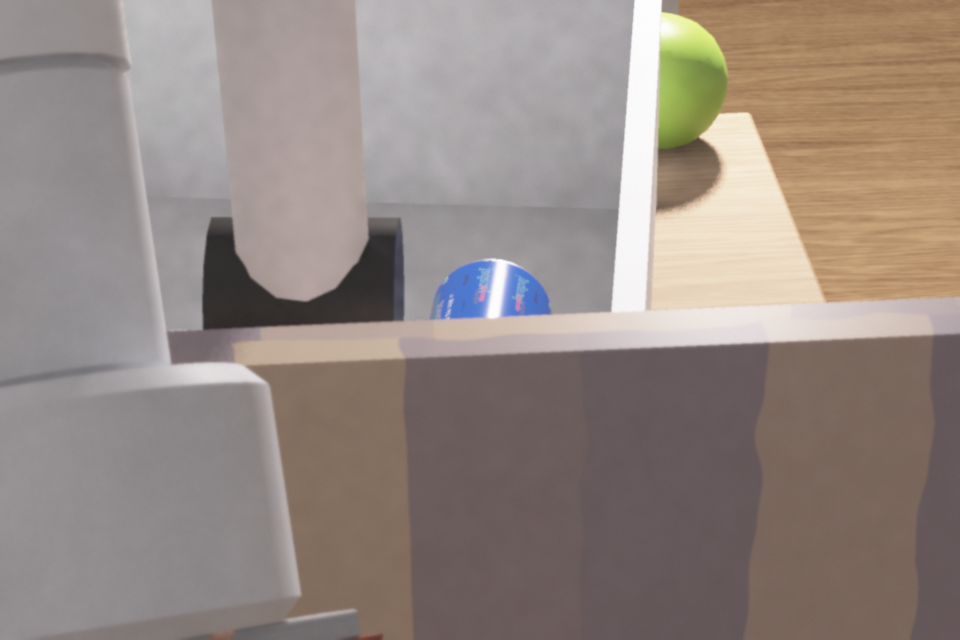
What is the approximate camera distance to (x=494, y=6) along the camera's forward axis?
1.251 m

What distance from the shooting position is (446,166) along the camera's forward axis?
129.4 cm

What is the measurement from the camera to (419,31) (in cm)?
126.1

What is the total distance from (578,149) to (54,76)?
78.1cm

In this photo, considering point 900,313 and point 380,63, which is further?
point 380,63

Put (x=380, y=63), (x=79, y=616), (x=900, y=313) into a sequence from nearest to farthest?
(x=79, y=616), (x=900, y=313), (x=380, y=63)

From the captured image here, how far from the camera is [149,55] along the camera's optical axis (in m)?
1.278

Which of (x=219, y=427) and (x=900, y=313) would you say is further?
(x=900, y=313)

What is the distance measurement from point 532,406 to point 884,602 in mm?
119

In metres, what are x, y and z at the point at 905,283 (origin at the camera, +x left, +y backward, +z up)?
(-0.485, -2.941, 0.042)

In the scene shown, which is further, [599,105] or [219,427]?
[599,105]

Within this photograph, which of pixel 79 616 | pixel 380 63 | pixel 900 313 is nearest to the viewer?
pixel 79 616

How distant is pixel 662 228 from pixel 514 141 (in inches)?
3.36

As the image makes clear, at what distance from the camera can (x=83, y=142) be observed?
20.31 inches

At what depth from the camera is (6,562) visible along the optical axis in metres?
0.487

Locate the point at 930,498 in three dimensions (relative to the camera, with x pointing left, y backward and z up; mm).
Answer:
(-122, -698, -48)

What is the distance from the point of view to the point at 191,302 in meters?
1.215

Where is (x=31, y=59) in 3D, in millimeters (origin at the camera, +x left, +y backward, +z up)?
(90, -517, 52)

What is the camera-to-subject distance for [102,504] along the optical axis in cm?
48.7

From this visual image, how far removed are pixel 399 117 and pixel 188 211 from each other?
117 mm

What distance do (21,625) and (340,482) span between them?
0.668 ft

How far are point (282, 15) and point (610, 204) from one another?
0.564 meters

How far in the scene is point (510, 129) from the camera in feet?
4.205
